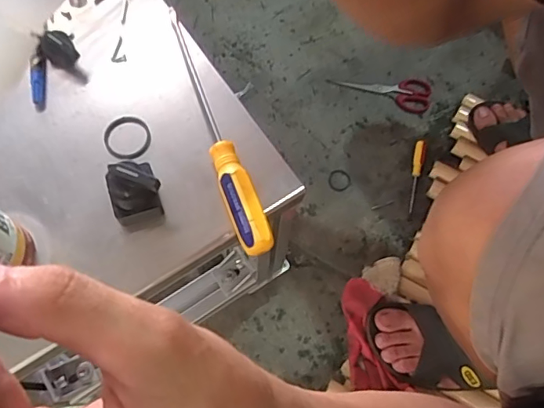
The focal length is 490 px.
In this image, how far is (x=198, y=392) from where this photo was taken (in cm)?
14.5

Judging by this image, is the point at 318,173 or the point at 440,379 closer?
the point at 440,379

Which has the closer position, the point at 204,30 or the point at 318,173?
the point at 318,173

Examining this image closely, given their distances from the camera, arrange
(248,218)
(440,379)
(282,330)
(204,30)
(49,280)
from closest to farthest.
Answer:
(49,280) < (248,218) < (440,379) < (282,330) < (204,30)

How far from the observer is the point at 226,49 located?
857 millimetres

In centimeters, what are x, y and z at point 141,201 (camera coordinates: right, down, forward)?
(-8.7, -0.2, 32.5)

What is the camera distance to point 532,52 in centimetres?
47.6

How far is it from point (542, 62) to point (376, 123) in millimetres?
351

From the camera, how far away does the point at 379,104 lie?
32.38 inches

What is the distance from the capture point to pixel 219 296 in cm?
54.4

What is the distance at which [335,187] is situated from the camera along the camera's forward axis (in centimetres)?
76.0

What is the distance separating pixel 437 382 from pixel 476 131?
39.4 centimetres

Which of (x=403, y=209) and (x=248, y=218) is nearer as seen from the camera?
(x=248, y=218)

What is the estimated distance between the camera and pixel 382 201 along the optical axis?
0.755 m

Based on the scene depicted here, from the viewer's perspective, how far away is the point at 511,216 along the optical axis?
22.7cm

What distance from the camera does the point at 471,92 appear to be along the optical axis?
81.8cm

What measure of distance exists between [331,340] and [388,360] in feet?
0.326

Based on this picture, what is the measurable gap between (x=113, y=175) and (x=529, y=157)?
0.239 meters

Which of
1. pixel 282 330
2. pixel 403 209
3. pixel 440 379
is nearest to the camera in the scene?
pixel 440 379

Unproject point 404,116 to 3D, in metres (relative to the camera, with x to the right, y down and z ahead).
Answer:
(0.222, -0.147, 0.816)

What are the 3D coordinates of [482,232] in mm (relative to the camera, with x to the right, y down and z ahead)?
(101, 14, 233)

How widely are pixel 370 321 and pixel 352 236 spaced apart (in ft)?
0.517

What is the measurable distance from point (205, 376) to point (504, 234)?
0.509 feet
